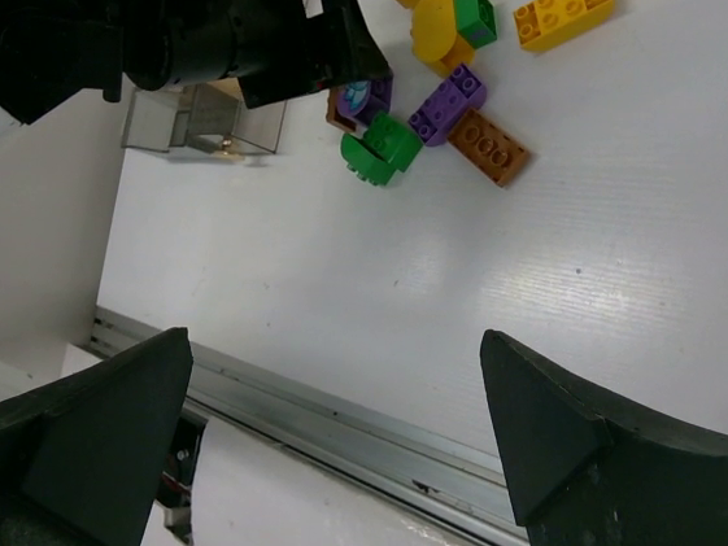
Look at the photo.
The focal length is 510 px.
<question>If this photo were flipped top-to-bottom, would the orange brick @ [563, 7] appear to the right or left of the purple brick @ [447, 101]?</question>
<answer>Right</answer>
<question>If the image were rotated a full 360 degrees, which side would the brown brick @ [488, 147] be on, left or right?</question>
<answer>Right</answer>
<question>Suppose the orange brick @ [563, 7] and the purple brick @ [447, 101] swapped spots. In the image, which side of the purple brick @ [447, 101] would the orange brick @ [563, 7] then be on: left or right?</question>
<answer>Left</answer>
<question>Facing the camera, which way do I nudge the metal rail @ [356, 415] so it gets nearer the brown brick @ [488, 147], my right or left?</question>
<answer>Left</answer>
